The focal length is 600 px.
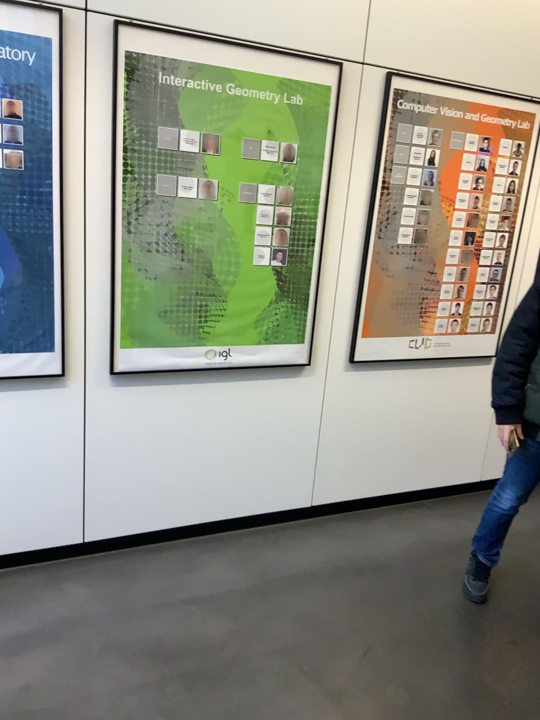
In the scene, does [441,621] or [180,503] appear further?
[180,503]

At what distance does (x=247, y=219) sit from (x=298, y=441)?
1106 mm

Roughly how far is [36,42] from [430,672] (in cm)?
257

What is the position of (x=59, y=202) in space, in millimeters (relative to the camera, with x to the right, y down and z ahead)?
(-760, -541, 2170)

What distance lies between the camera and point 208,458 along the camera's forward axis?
108 inches

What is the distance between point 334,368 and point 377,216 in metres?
0.74

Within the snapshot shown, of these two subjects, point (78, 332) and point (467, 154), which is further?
point (467, 154)

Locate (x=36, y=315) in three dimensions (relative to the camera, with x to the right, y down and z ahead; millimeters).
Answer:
(-871, -139, 2246)

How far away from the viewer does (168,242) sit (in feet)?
7.80

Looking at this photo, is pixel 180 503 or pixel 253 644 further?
pixel 180 503

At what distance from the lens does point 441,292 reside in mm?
3016

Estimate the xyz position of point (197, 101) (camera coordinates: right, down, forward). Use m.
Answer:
(-0.27, -0.95, 2.27)

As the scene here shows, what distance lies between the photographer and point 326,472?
3055mm

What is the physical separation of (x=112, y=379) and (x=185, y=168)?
0.89m

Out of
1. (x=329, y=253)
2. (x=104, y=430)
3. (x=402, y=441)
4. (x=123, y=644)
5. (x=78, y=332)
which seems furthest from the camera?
(x=402, y=441)

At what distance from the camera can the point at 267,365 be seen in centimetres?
272

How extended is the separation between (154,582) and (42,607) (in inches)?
17.3

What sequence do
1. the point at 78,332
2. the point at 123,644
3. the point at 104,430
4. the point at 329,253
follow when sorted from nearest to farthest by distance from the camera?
the point at 123,644 < the point at 78,332 < the point at 104,430 < the point at 329,253

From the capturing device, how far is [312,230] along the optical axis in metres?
2.62

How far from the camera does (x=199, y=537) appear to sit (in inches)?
111

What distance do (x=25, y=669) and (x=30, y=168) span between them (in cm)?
169

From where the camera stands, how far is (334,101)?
98.6 inches

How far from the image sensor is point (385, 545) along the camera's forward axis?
9.55ft
